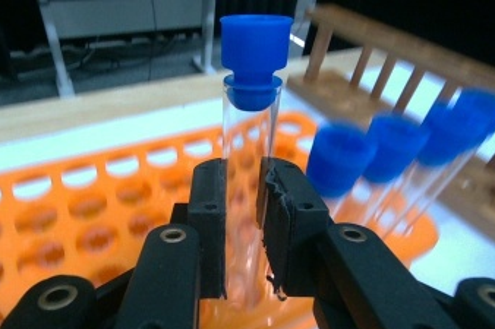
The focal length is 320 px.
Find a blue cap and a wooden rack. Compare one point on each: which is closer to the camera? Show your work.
Blue cap: pixel (341, 154), depth ≈ 8.3 cm
Wooden rack: pixel (484, 193), depth ≈ 23.0 cm
Comparison: 8.3 < 23.0
Answer: blue cap
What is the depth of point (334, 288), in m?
0.068
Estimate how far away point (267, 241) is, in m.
0.088
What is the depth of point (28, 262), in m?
0.128
